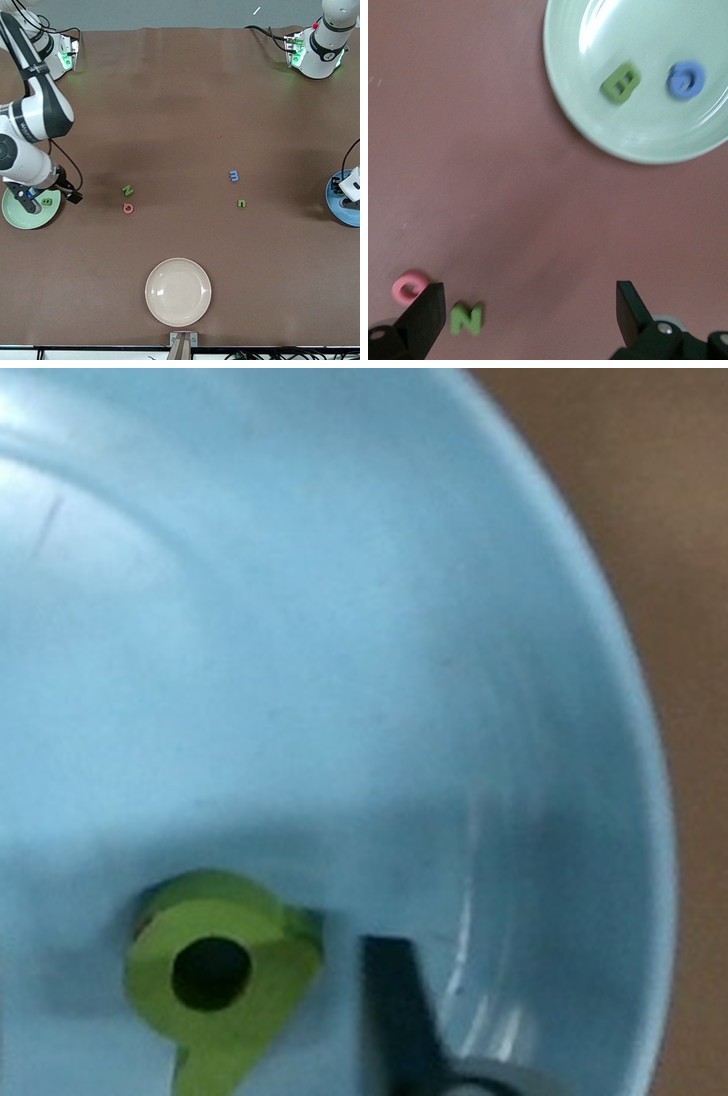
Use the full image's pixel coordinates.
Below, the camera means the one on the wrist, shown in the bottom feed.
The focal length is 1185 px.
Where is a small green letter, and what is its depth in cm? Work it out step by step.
Location: (220, 981)
Edge pixels: (135, 939), (279, 1030)
Span in pixels = √((279 - 135)² + (1030 - 939)²) = 170 px
True span ≈ 2.4 cm
Depth = focal length × true span / span in pixels = 1185 × 2.4 / 170 = 16.7 cm
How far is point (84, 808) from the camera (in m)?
0.164
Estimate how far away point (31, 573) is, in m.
0.157
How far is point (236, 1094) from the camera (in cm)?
17.3
